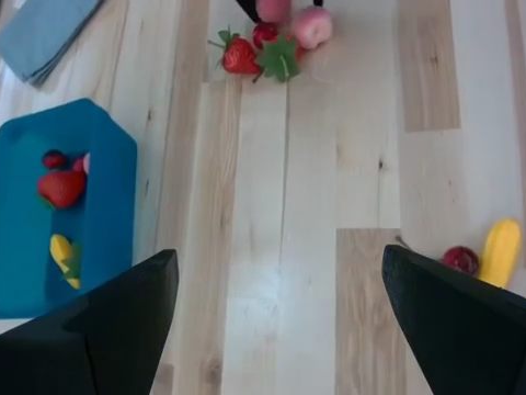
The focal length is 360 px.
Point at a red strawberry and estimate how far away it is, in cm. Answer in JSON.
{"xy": [60, 184], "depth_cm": 35.3}
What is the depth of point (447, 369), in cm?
7.7
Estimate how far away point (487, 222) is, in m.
0.239
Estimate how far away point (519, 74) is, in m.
0.253
